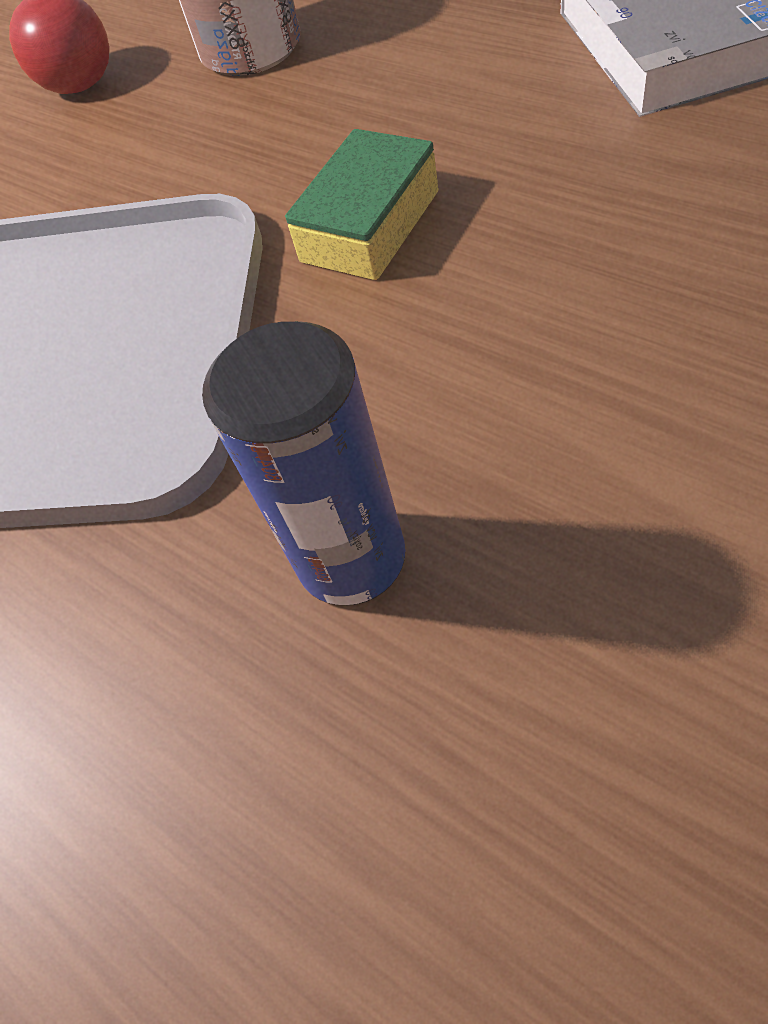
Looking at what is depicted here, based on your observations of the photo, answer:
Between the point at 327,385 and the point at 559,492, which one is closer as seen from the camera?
the point at 327,385

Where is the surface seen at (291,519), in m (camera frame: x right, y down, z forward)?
(-0.035, 0.003, 0.292)

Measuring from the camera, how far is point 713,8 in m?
0.511

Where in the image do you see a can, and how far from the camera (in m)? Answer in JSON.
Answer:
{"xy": [309, 456], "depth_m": 0.259}

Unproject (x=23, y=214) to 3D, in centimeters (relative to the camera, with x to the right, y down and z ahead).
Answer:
(-26.2, -21.6, 56.6)

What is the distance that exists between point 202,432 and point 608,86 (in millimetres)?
372

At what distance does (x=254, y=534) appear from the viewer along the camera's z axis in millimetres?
389

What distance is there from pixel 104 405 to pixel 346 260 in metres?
0.166

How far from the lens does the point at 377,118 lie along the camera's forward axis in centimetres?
55.9

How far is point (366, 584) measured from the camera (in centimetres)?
34.2

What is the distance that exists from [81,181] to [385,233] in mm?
267

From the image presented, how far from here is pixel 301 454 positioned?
25.7 cm

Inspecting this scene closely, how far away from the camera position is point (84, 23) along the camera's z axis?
23.62 inches

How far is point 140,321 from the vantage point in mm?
481

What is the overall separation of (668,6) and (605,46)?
0.044m

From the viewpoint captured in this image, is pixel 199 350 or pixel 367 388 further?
pixel 199 350

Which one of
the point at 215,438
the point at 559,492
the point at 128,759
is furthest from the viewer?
the point at 215,438

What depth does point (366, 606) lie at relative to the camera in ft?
1.175
